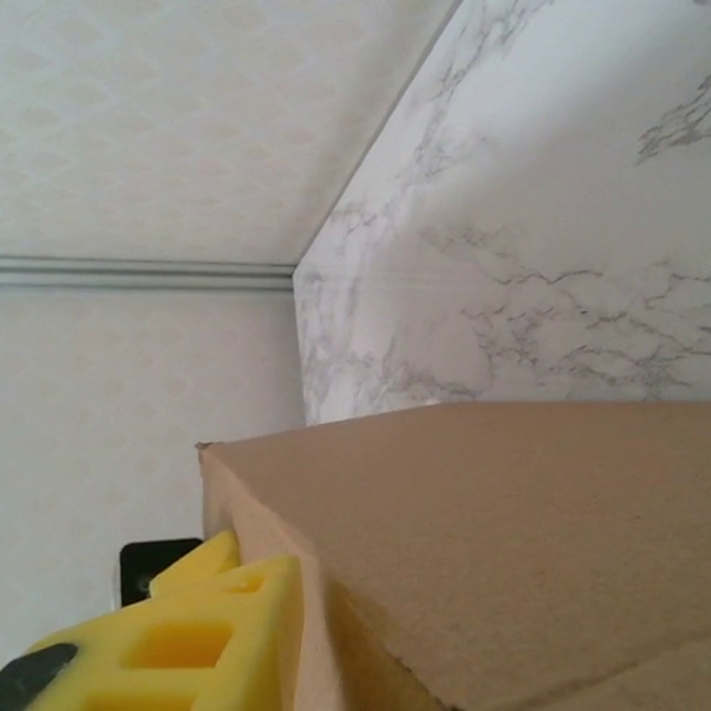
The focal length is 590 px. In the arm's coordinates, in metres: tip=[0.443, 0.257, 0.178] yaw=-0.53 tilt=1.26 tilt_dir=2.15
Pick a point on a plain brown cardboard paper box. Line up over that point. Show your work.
Plain brown cardboard paper box: at (566, 556)
Where the gripper would land: (364, 585)
Offset right in the image ≈ 0.016 m
Offset up in the image ≈ 0.007 m
Image right, in the arm's axes = (cos(yaw), sin(yaw)) = (cos(-0.53), sin(-0.53)) = (0.863, -0.506)
Image up, in the arm's axes = (-sin(yaw), cos(yaw)) = (0.506, 0.863)
Move = offset right * image right + offset up * image up = 0.016 * (0.863, -0.506) + 0.007 * (0.506, 0.863) = (0.017, -0.002) m
Target = tip + move = (0.443, 0.257) + (0.017, -0.002) = (0.460, 0.255) m
Distance to move = sqrt(0.017^2 + (-0.002)^2) = 0.017 m
Already lined up (within 0.02 m)? 0.017 < 0.02, so yes
